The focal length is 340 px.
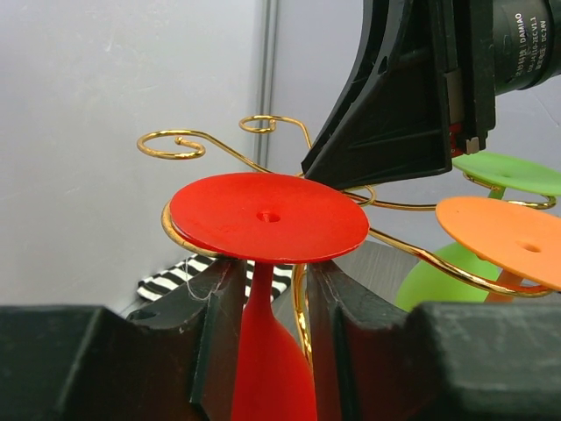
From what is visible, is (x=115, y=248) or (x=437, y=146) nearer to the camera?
(x=437, y=146)

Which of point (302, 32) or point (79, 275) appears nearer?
point (79, 275)

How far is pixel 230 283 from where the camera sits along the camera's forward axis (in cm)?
10.7

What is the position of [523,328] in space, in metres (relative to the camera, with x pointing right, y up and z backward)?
(0.024, -0.012, -0.034)

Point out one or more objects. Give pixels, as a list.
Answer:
- red wine glass (268,217)

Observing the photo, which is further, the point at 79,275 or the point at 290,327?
the point at 290,327

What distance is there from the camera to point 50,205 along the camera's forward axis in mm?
400

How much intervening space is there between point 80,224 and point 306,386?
16.06 inches

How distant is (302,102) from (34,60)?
55.1 cm

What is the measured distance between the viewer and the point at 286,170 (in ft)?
2.890

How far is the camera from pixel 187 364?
6.6 centimetres

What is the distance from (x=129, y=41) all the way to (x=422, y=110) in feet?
1.370

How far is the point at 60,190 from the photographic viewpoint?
40.7 cm

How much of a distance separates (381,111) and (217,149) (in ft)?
1.839

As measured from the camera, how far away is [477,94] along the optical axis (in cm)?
16.6

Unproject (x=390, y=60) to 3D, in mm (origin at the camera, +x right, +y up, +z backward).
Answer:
(53, 72, -163)

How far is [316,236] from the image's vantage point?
0.391 ft

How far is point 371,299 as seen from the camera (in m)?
0.086
